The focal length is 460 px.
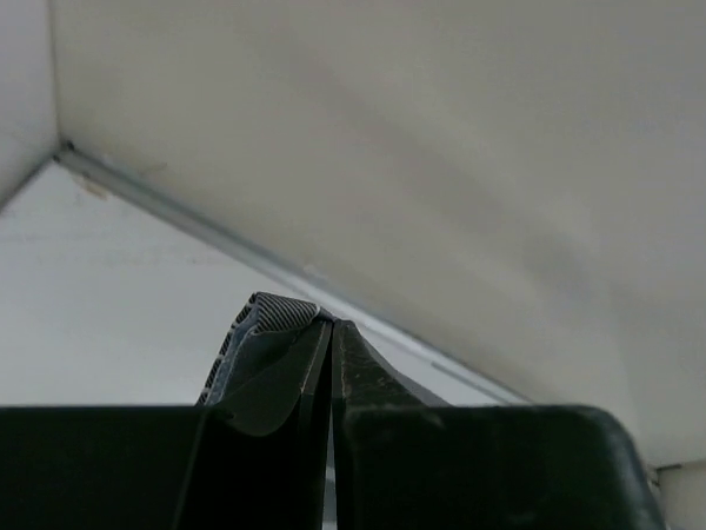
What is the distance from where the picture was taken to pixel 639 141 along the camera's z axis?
0.40 meters

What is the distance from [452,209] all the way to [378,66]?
0.18 m

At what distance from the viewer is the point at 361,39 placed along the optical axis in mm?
389

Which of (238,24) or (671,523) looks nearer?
(238,24)

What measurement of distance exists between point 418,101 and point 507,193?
13.6 cm

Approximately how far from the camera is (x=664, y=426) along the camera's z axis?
0.76 metres

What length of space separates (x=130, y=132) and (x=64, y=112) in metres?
0.08

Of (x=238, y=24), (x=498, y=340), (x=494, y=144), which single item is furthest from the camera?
(x=498, y=340)

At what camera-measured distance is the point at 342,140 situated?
473 mm

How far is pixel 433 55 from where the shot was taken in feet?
1.26

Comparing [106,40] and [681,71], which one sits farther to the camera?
[106,40]

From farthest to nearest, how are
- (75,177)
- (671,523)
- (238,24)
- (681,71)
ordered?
(671,523) → (75,177) → (238,24) → (681,71)

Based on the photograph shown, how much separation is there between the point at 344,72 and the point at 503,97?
0.14 metres

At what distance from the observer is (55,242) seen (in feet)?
1.66

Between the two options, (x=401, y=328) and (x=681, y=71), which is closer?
(x=681, y=71)

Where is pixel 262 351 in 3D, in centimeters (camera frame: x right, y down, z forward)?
(-2.7, 2.6, 13.6)

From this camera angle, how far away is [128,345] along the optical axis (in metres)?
0.50

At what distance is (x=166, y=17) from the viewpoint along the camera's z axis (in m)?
0.41

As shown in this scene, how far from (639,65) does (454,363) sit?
49.4 cm

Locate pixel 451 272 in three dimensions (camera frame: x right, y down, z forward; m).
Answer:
(0.126, 0.010, 0.590)

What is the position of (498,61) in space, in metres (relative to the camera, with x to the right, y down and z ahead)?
(0.118, -0.164, 0.376)

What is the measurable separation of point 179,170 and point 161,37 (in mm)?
167

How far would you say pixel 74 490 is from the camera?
0.098ft
